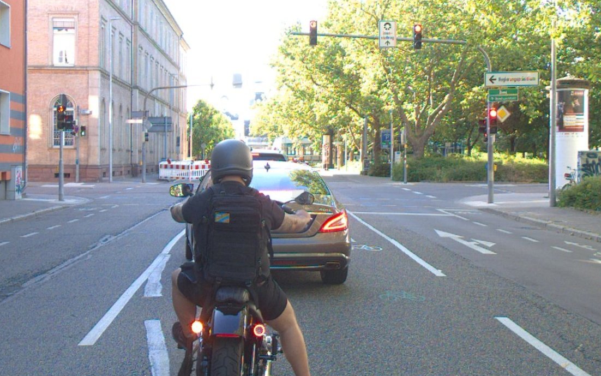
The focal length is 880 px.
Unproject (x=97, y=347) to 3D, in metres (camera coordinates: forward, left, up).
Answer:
(7.18, 1.65, -1.24)

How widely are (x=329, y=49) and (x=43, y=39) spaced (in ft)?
93.0

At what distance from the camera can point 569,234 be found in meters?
19.1

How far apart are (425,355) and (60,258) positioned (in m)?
8.15

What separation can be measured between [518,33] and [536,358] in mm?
46875

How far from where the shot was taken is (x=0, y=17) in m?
27.9

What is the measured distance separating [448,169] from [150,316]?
154ft

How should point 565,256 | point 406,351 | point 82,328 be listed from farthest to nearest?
point 565,256
point 82,328
point 406,351

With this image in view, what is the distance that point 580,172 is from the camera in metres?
27.4

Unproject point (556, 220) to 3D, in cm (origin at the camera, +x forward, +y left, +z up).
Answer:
(2182, -628, -76)

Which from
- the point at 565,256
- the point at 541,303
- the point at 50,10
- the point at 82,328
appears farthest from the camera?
the point at 50,10

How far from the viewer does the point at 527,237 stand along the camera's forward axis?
58.9 feet

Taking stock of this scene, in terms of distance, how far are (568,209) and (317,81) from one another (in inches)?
2076

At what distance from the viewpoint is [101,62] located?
4826 centimetres

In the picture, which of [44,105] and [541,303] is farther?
[44,105]

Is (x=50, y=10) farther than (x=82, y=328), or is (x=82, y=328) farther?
(x=50, y=10)

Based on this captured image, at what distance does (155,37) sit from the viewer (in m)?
70.5

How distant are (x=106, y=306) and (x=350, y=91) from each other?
2422 inches

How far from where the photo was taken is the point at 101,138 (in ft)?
159

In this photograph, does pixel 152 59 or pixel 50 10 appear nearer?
pixel 50 10

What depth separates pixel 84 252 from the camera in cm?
1445

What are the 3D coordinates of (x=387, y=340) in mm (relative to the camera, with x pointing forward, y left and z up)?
(7501, -732, -1227)

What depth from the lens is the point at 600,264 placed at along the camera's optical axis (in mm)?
13528
